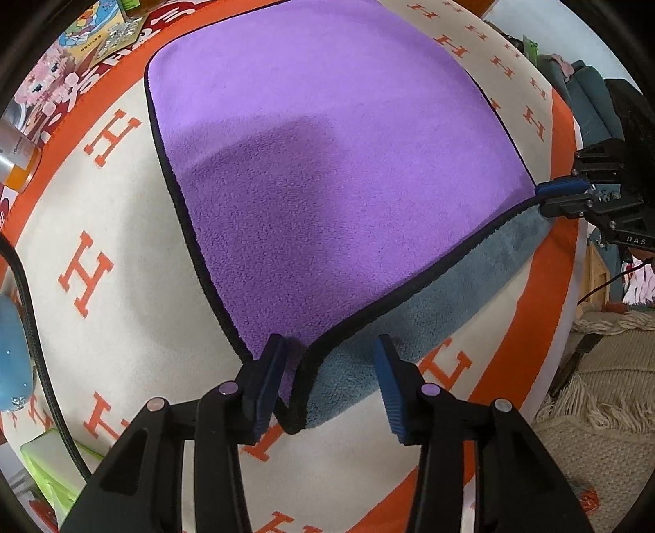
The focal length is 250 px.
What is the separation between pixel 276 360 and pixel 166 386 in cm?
7.9

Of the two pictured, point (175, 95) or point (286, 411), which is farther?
point (175, 95)

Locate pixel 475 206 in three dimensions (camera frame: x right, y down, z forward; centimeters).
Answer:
(10.8, -5.1, 15.4)

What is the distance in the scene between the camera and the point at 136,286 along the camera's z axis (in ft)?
0.38

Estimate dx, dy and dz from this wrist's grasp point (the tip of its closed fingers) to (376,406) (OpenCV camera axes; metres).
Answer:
(0.031, 0.042, 0.005)

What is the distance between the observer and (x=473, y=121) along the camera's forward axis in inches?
6.49

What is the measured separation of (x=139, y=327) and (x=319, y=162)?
0.14m

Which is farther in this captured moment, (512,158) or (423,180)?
(512,158)

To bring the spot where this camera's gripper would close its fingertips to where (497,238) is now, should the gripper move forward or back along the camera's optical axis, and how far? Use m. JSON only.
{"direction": "forward", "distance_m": 0.018}

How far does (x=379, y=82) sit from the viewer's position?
150 mm

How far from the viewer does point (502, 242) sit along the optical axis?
0.490 ft

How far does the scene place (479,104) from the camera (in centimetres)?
16.9

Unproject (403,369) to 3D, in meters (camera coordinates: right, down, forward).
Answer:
(0.029, 0.034, 0.087)

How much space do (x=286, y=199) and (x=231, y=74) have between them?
116mm

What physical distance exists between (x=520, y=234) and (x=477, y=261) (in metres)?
0.06

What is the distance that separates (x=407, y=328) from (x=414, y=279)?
0.03 metres

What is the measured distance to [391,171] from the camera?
0.14 meters

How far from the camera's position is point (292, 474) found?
4.84 inches

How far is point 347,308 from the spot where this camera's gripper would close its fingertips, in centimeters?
2.2

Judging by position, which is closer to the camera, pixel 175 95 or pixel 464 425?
pixel 464 425

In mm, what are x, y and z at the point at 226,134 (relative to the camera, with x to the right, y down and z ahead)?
(-60, -87, 127)

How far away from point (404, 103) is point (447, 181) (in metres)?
0.07

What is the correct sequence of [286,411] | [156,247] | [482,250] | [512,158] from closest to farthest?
1. [286,411]
2. [156,247]
3. [482,250]
4. [512,158]

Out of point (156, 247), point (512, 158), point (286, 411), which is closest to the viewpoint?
point (286, 411)

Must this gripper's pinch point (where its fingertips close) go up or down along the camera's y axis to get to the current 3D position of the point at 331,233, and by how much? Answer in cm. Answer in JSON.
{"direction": "up", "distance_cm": 5.8}

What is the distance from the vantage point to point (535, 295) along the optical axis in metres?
0.17

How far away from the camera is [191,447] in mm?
114
